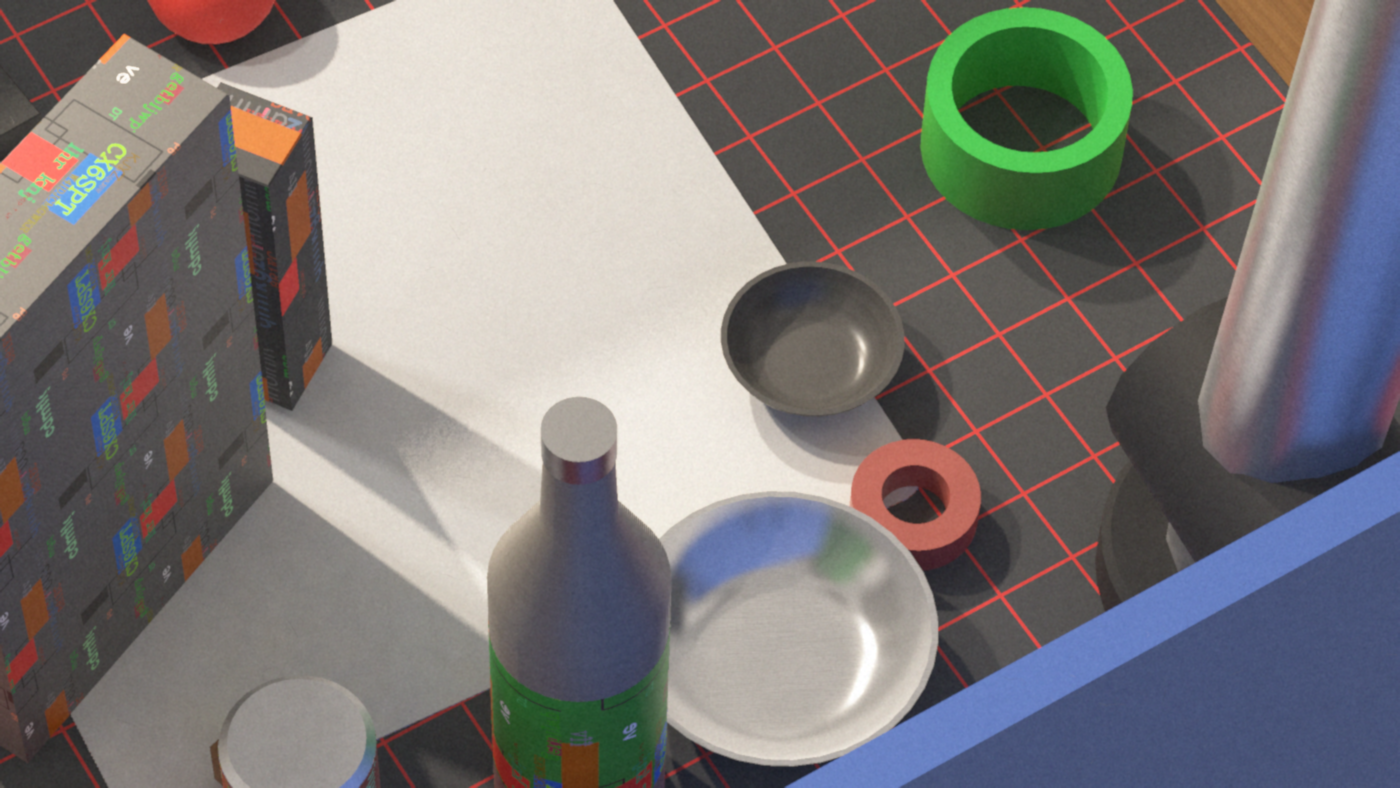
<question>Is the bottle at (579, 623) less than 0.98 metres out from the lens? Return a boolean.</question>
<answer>False</answer>
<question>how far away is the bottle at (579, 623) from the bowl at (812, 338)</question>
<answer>Roughly 0.35 metres.</answer>
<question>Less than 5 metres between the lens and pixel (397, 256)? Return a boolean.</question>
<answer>True</answer>
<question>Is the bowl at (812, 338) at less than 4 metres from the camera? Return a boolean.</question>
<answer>True</answer>
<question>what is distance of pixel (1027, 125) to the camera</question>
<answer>Roughly 2.13 metres.</answer>
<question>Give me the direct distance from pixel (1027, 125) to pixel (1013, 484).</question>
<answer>Roughly 0.21 metres.</answer>
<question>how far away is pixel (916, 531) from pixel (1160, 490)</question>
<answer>Roughly 0.13 metres.</answer>
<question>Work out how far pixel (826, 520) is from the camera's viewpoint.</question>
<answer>Roughly 1.97 metres.</answer>
